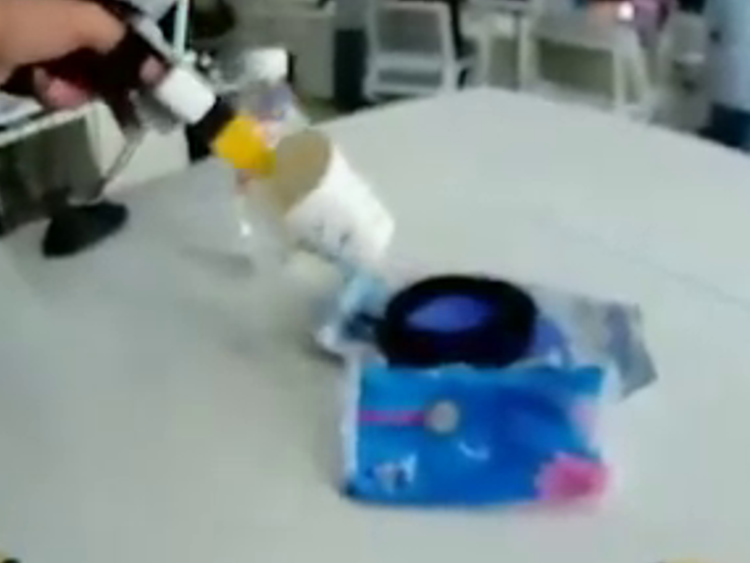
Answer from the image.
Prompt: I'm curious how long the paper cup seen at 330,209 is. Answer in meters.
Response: 0.10 m

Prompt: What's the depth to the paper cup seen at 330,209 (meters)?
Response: 0.32 m

